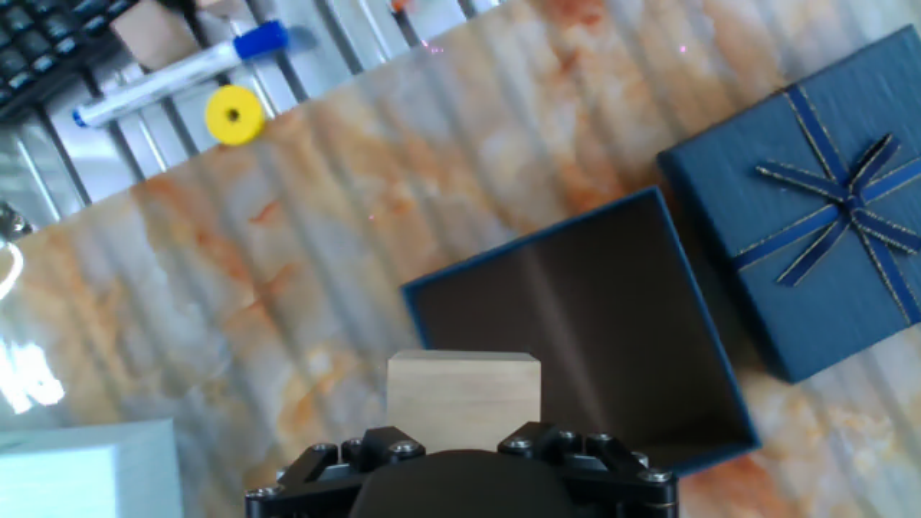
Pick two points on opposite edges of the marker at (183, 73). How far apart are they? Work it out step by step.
Physical size ≈ 14.4 cm
Edges: (74, 120), (285, 31)
Apparent size = √((285 - 74)² + (120 - 31)²) = 229 px
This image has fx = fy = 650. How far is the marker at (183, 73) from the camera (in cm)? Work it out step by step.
Distance from the camera = focal length · physical size / apparent size = 650 · 14.4 / 229 = 40.9 cm
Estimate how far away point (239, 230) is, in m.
0.42
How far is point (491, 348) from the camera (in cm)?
41.0
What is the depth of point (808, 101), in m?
0.36
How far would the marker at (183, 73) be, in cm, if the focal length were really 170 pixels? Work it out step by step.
Distance from the camera = focal length · physical size / apparent size = 170 · 14.4 / 229 = 10.7 cm
